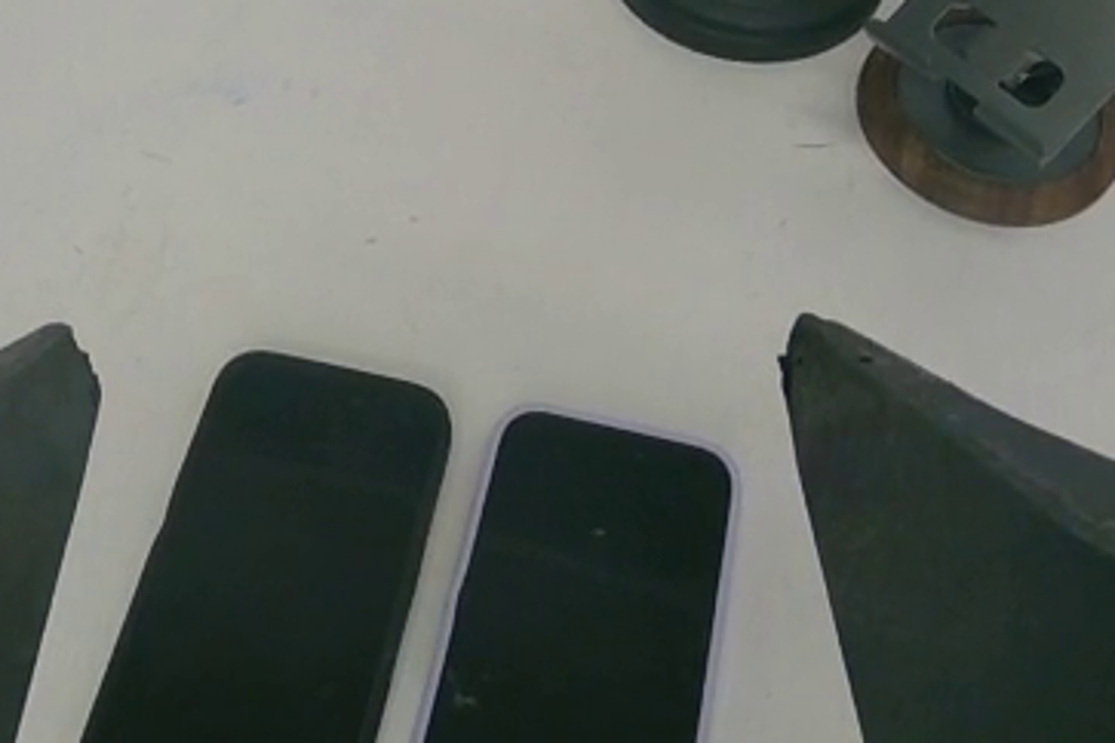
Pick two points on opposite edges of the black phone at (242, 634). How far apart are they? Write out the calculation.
Actual size ≈ 7.5 cm
Opposite edges: (132, 604), (387, 675)
Size in pixels = √((387 − 132)² + (675 − 604)²) = 265 px
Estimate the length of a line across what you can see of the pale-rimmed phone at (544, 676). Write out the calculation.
Actual size ≈ 6.9 cm
Opposite edges: (446, 657), (702, 708)
Size in pixels = √((702 − 446)² + (708 − 657)²) = 261 px
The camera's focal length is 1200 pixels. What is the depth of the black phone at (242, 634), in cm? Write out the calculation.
Depth = focal length × actual size / size in pixels = 1200 × 7.5 / 265 = 34.0 cm
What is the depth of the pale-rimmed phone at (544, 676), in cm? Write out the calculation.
Depth = focal length × actual size / size in pixels = 1200 × 6.9 / 261 = 31.7 cm
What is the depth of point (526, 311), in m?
0.392
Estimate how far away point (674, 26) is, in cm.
44.9
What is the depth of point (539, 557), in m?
0.339
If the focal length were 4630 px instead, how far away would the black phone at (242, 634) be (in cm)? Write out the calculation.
Depth = focal length × actual size / size in pixels = 4630 × 7.5 / 265 = 131.0 cm
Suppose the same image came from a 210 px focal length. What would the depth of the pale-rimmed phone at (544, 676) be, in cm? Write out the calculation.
Depth = focal length × actual size / size in pixels = 210 × 6.9 / 261 = 5.6 cm
